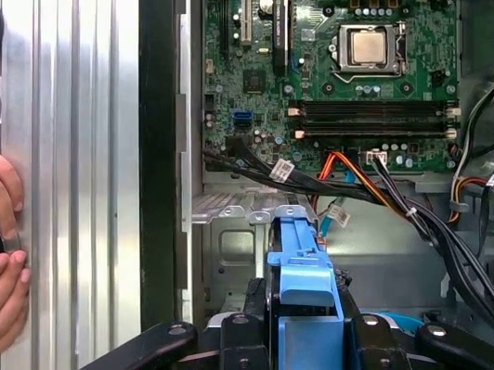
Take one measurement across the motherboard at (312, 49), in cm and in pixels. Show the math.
Real size ~ 24.1 cm
Endpoints: (205, 49), (456, 49)
Size in the image = 456 - 205 = 251 px
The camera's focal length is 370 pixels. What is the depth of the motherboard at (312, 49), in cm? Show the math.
Distance = focal length * real size / size in the image = 370 * 24.1 / 251 = 35.5 cm
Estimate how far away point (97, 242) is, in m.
0.371
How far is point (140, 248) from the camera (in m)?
0.196
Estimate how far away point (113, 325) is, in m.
0.372
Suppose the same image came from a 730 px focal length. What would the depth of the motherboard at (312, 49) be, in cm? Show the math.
Distance = focal length * real size / size in the image = 730 * 24.1 / 251 = 70.1 cm
